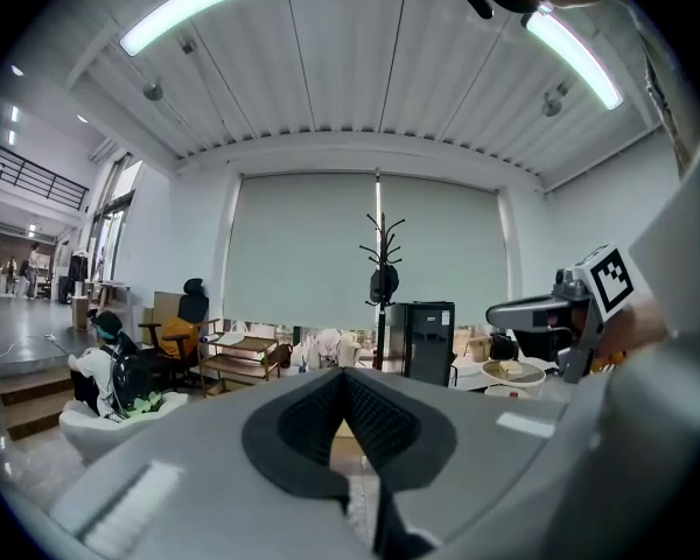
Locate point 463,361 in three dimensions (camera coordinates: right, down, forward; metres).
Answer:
(1.321, 0.935, 1.739)

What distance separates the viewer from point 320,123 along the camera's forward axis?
5.346 feet

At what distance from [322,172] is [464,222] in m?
1.93

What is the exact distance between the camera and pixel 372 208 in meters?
1.99

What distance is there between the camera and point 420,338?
1216 mm

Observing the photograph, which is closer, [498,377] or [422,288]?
[498,377]

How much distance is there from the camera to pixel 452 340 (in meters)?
1.23

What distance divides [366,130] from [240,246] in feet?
6.78

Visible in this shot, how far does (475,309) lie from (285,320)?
2238 mm

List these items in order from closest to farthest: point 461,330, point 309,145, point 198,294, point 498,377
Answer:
1. point 498,377
2. point 198,294
3. point 309,145
4. point 461,330

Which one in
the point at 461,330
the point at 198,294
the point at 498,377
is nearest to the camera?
the point at 498,377

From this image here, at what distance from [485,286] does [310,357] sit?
221.5 cm

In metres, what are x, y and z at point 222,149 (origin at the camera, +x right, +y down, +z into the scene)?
(-1.698, -1.760, 1.724)

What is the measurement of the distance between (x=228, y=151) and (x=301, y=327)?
96.95 inches

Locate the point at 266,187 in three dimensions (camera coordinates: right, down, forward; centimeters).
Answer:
(-107.0, -120.6, 200.0)

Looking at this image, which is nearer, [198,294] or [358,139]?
[198,294]

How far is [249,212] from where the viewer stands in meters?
1.96

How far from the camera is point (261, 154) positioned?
1.78m

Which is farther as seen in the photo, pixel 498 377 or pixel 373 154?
pixel 373 154

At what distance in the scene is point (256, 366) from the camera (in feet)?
4.43

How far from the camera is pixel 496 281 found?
1.93 metres

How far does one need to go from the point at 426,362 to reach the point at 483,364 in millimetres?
872

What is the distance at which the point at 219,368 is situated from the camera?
3.918ft
